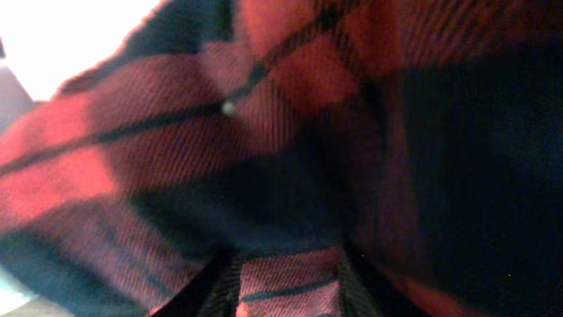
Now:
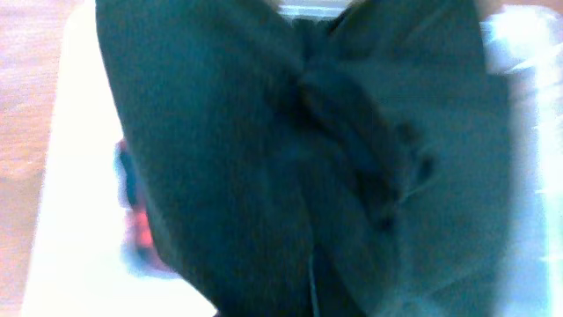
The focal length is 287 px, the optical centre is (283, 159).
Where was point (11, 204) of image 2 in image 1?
out of view
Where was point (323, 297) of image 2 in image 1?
on the gripper
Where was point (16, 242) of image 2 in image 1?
out of view
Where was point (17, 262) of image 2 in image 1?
out of view
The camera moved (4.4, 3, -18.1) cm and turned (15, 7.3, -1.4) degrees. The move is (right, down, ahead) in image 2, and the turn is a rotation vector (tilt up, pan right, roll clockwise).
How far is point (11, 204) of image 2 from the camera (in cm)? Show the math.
In image 1: out of view, so can't triangulate
Estimated depth ≈ 34.6 cm
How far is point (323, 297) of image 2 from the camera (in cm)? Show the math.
In image 1: it moves with the camera, so can't triangulate
Estimated depth ≈ 6.1 cm
